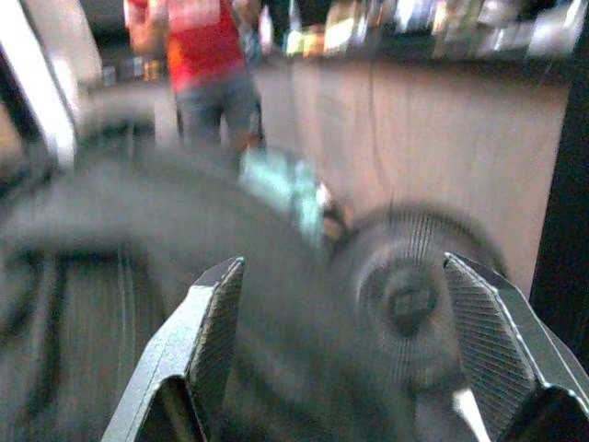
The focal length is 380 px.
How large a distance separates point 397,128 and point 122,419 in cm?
109.5

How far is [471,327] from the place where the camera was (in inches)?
3.60

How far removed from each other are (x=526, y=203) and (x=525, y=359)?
0.698m

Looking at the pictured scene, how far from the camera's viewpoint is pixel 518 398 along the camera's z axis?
0.072m

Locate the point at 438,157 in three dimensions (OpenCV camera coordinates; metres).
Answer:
(0.333, -0.150, 0.906)

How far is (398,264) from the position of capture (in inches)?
24.04

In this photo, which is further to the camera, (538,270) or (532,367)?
(538,270)

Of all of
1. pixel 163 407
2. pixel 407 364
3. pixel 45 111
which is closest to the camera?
pixel 163 407

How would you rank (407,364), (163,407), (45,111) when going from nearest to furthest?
(163,407) → (407,364) → (45,111)

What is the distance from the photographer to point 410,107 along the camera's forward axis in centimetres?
97.6

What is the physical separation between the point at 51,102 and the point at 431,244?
1046mm

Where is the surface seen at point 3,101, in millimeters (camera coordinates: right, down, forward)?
(-682, -272, 863)

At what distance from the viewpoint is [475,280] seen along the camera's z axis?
8.9 cm

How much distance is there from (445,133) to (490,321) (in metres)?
0.864

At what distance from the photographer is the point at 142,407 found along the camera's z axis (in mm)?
64

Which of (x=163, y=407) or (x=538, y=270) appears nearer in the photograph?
(x=163, y=407)

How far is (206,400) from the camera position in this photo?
0.078 meters

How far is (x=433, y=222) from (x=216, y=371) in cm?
58.9

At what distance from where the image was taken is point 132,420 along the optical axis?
0.210 ft

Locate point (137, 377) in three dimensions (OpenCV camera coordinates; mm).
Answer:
(-30, 29, 70)

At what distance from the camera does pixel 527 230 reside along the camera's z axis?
67.9 cm

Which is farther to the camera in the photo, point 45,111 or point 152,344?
point 45,111

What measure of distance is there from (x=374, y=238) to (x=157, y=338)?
0.563 m
